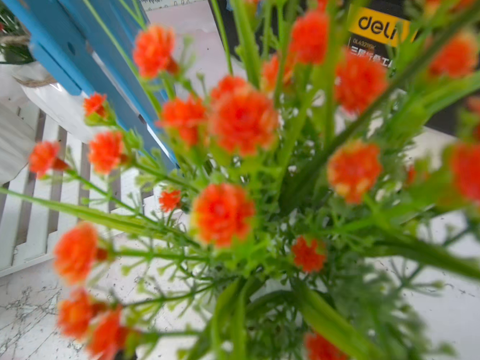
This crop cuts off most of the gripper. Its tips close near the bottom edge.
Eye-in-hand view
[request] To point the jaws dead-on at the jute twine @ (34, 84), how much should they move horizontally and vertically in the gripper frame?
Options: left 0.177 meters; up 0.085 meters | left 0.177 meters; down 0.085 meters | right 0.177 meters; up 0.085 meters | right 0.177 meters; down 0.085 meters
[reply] left 0.177 meters; up 0.085 meters
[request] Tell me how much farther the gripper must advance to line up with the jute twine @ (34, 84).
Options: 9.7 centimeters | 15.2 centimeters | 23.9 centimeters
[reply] 15.2 centimeters
